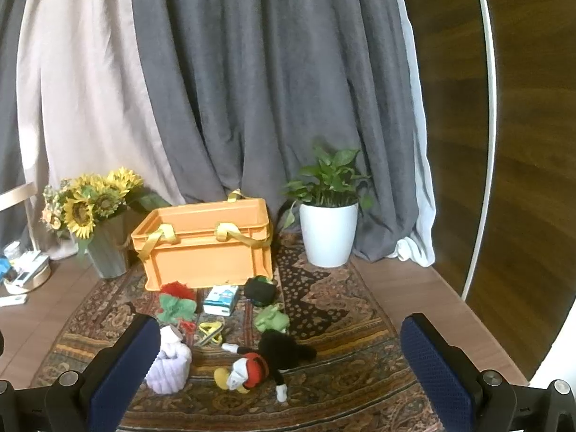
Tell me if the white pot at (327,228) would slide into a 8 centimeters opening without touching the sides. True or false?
false

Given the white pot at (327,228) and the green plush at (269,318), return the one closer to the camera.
It's the green plush.

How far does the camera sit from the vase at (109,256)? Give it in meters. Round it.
Roughly 0.65 meters from the viewpoint.

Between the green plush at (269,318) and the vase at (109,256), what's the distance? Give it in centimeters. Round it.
Around 46 centimeters.

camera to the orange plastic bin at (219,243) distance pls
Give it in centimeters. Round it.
Roughly 58 centimeters from the viewpoint.

